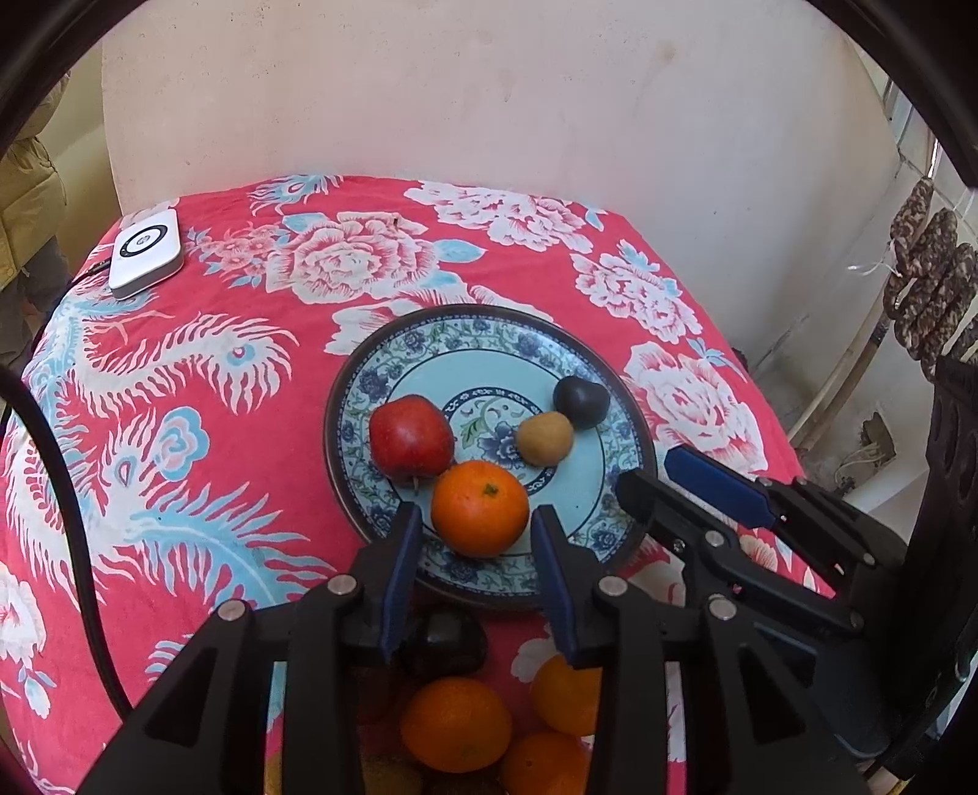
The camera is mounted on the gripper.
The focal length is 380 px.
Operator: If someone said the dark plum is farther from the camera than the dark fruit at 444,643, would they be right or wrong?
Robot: right
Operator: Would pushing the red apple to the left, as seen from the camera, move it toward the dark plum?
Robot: no
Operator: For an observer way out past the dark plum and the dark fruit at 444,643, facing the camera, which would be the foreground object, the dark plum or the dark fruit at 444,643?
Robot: the dark plum
